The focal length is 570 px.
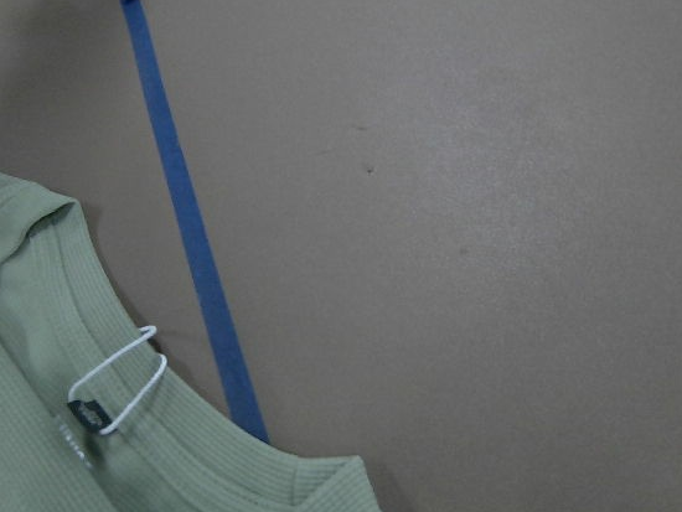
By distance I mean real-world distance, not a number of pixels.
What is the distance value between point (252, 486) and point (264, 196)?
109mm

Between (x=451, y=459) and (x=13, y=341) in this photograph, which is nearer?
(x=451, y=459)

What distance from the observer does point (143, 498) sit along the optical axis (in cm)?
18.3

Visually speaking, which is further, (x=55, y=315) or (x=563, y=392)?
(x=55, y=315)

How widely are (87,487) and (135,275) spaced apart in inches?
3.09

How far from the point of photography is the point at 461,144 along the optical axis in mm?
221

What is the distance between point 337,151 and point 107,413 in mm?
130

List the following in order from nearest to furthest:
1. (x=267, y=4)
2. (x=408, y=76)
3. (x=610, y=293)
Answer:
(x=610, y=293) → (x=408, y=76) → (x=267, y=4)

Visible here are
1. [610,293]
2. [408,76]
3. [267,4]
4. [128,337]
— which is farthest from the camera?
[267,4]

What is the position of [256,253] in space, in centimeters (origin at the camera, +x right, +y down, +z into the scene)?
(-3.2, -0.1, 21.9)

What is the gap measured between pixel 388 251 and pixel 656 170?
0.097 meters

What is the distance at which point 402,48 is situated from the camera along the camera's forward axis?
249mm

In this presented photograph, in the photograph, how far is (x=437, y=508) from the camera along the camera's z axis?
166mm

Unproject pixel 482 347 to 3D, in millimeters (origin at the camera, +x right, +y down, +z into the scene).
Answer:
(46, 30, 184)

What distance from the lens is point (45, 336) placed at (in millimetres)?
217

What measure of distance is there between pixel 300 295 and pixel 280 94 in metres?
0.097

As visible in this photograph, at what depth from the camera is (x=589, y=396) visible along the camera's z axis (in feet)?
0.561

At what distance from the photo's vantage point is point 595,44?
229 millimetres

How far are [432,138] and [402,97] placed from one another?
0.082 ft

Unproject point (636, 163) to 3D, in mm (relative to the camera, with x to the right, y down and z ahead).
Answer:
(104, -33, 202)

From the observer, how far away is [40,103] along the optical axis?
0.281 m

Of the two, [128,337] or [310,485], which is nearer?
[310,485]

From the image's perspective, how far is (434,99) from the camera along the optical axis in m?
0.233
